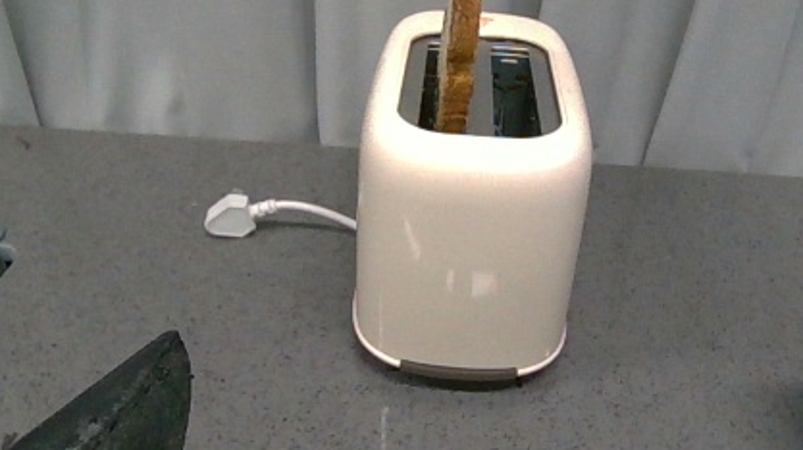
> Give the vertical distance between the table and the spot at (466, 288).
0.083 m.
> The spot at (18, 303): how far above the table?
0.000 m.
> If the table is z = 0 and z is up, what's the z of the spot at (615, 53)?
0.109 m.
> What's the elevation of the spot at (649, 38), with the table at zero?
0.124 m.
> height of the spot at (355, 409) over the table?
0.000 m.
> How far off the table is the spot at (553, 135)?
0.164 m.
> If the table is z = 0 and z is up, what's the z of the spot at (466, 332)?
0.051 m.
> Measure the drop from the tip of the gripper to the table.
0.277 m.
